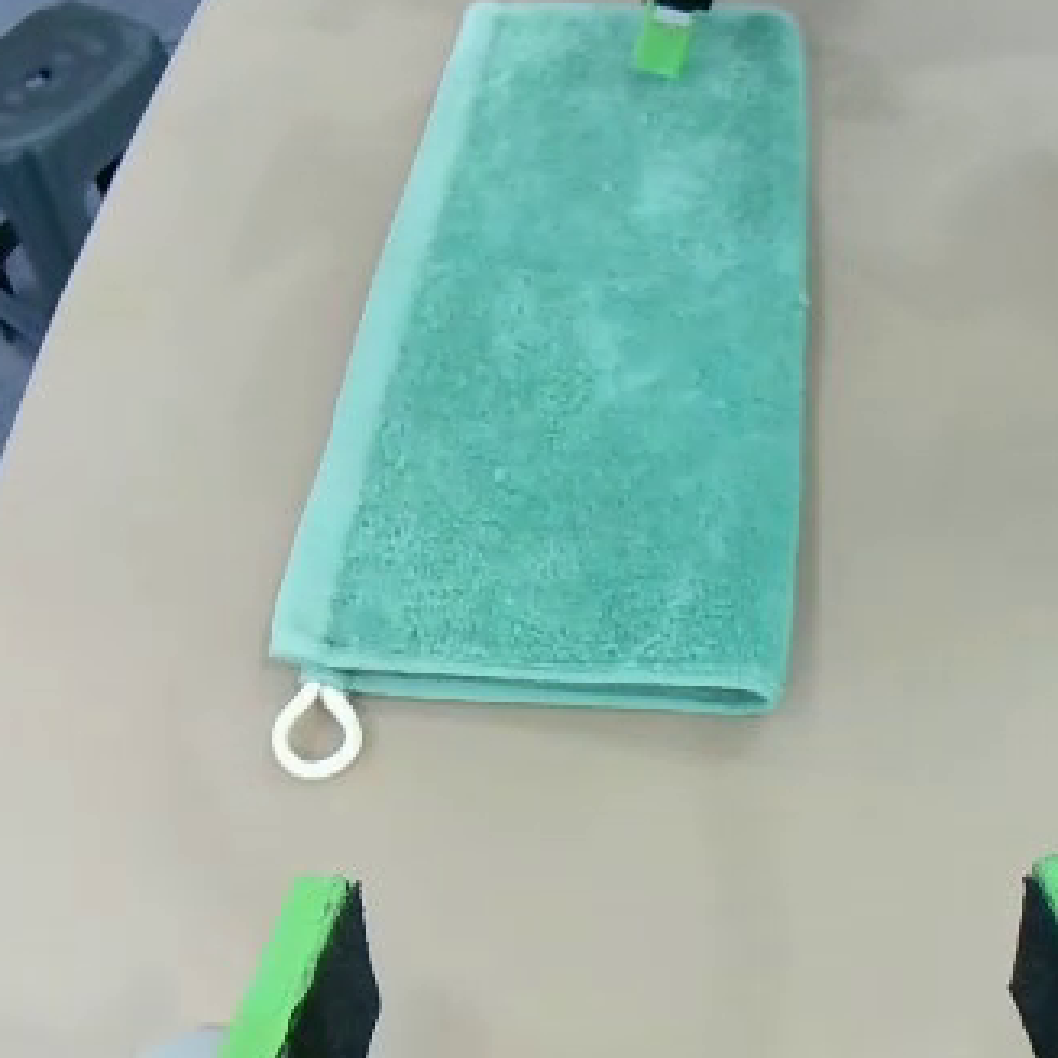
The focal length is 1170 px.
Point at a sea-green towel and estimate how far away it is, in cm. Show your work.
Position in the image: (587, 357)
Opposite edges: (358, 337), (807, 369)
Size in the image = sqrt((807 - 358)^2 + (369 - 337)^2) = 450 px
Physical size ≈ 17.3 cm
Distance from the camera = focal length * physical size / size in the image = 1170 * 17.3 / 450 = 45.0 cm
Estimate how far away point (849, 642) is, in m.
0.394
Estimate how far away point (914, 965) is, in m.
0.346
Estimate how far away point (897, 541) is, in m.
0.413
